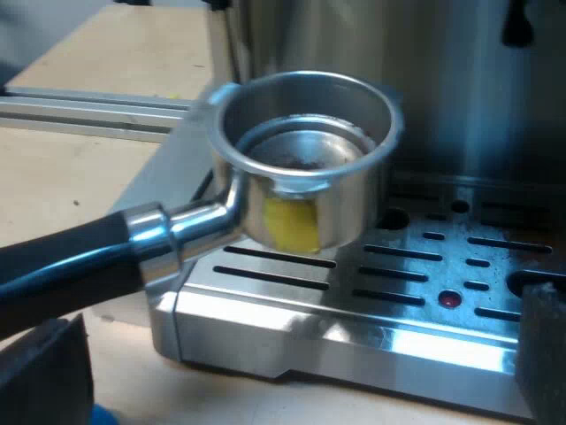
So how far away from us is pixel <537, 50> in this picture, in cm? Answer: 27.5 cm.
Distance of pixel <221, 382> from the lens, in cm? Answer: 31.4 cm.
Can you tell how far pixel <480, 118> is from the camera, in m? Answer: 0.309 m.
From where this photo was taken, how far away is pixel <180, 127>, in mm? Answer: 423 mm.
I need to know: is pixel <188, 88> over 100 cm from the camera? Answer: No.
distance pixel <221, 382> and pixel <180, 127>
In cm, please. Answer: 20.5 cm.
